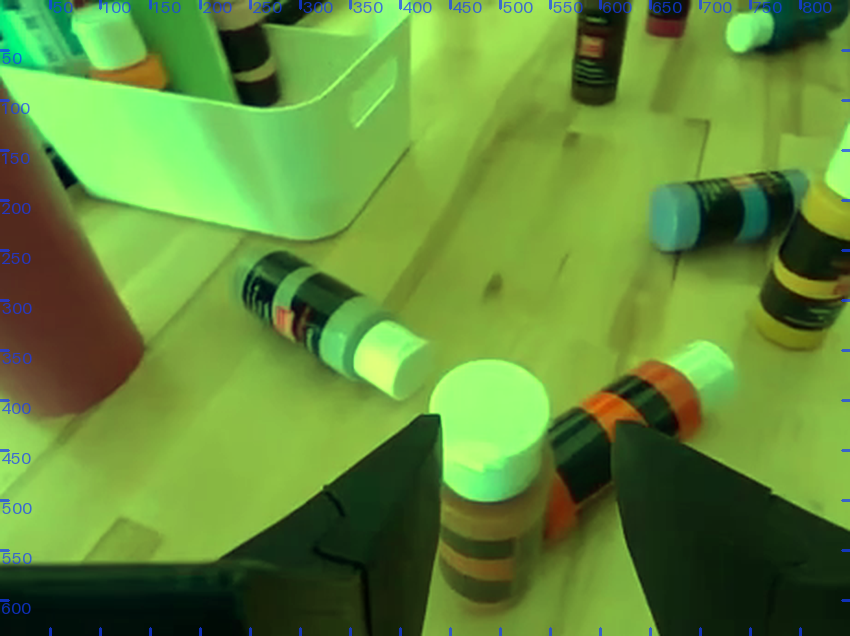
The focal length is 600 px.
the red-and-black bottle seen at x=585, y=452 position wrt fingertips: Right by 2.7 cm / down by 4.9 cm / forward by 7.9 cm.
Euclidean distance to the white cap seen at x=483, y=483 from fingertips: 3.0 cm.
